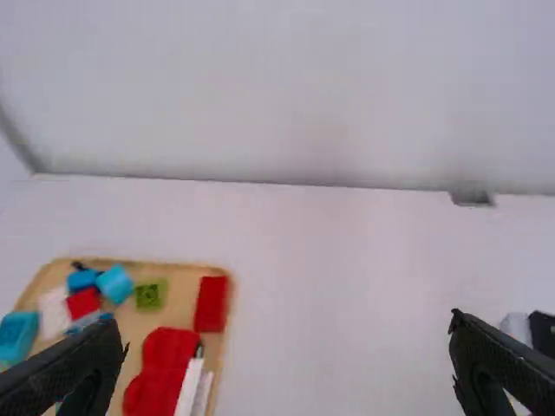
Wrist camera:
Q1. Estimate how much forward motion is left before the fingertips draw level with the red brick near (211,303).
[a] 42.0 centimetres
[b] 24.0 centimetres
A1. [b] 24.0 centimetres

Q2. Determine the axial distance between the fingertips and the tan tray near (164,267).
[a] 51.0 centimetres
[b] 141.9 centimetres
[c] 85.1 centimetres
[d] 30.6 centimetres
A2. [d] 30.6 centimetres

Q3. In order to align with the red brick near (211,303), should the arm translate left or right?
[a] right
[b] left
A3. [b] left

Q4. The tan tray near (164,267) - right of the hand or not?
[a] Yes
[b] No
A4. [b] No

